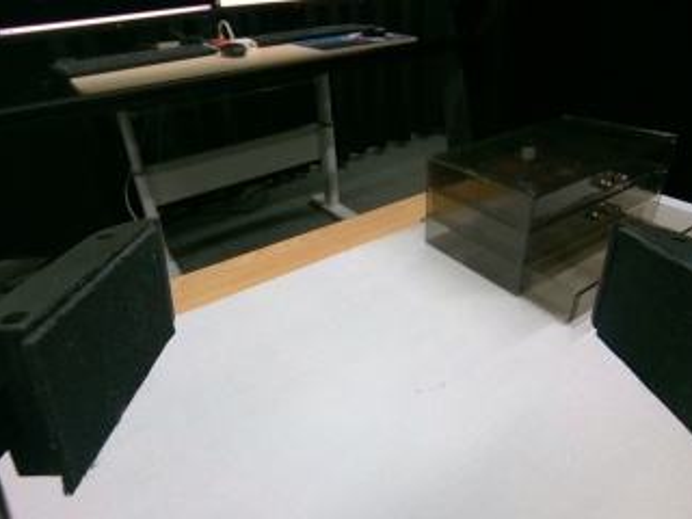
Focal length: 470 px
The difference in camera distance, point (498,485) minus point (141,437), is -0.048 metres.
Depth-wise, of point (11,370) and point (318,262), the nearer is point (11,370).
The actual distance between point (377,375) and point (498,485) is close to 0.118 metres.
